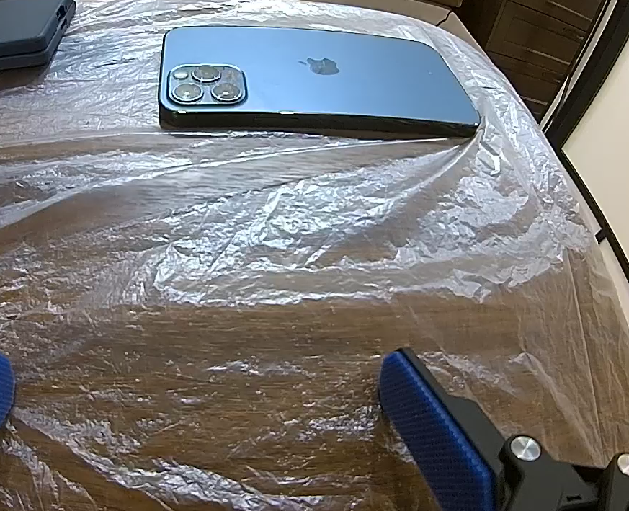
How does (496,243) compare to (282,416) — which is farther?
(496,243)

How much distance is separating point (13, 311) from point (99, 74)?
4.79 inches

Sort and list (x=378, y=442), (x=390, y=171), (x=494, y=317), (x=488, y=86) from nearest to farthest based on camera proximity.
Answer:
1. (x=378, y=442)
2. (x=494, y=317)
3. (x=390, y=171)
4. (x=488, y=86)

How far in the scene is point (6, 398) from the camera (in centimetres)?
8.9

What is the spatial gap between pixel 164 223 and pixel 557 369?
5.73 inches

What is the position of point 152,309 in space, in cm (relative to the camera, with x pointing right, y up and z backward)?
(-4.6, -1.6, -12.1)

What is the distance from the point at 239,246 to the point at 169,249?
0.072 ft

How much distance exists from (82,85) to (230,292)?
0.404 feet

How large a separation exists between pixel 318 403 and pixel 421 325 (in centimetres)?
4.2

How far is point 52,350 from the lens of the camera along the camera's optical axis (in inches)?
4.21

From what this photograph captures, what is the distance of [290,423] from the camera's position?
112mm

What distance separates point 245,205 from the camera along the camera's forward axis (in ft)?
0.49

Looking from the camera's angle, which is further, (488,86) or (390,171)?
(488,86)

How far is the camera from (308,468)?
106 mm

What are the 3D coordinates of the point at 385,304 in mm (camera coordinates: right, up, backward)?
(23, -15, -138)

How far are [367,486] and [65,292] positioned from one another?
4.04 inches

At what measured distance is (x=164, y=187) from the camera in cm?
14.6

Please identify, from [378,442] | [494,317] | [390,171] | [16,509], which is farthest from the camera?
[390,171]

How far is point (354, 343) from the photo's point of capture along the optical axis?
0.423 ft

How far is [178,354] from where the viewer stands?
0.379 ft

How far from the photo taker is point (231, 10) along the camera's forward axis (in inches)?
8.87

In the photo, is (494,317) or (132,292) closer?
(132,292)

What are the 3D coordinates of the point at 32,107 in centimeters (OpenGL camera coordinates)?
(-11.9, 6.5, -15.6)
